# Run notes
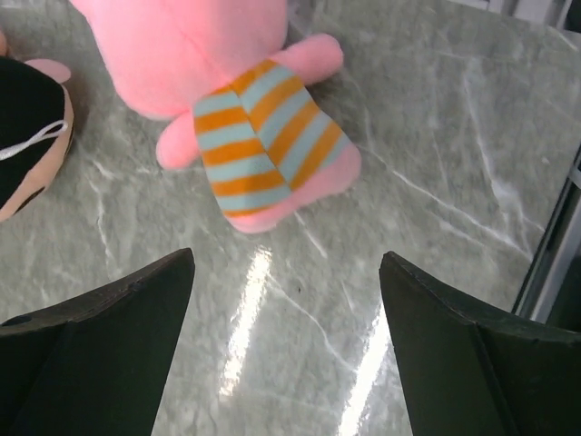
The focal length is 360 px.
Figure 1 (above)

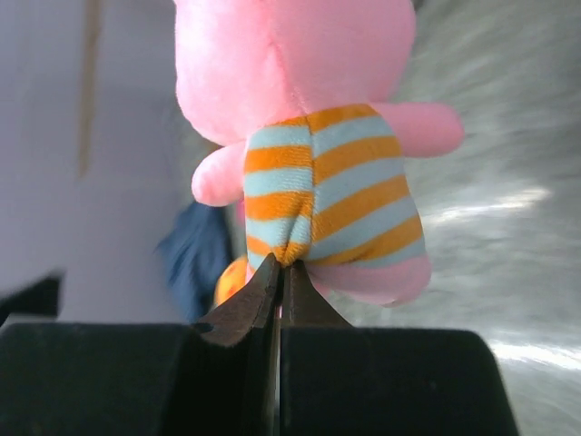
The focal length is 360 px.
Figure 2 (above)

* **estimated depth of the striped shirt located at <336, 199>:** 12 cm
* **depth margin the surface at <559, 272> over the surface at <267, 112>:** 11 cm
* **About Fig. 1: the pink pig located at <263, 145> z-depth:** 19 cm
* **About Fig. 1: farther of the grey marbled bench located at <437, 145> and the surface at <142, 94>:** The grey marbled bench located at <437, 145>
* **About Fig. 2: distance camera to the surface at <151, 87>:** 90 cm
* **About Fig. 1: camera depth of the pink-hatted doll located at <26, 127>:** 22 cm
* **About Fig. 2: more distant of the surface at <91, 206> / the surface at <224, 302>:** The surface at <91, 206>
